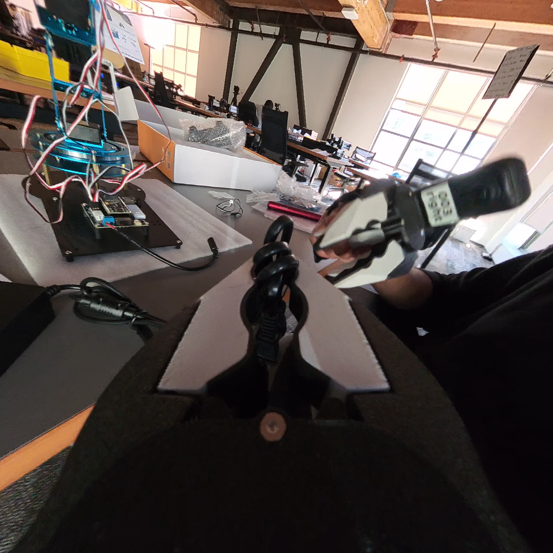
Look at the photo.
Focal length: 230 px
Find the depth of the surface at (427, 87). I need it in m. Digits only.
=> 4.96
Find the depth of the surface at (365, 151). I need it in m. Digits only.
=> 4.56
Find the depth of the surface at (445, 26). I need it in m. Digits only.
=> 4.34
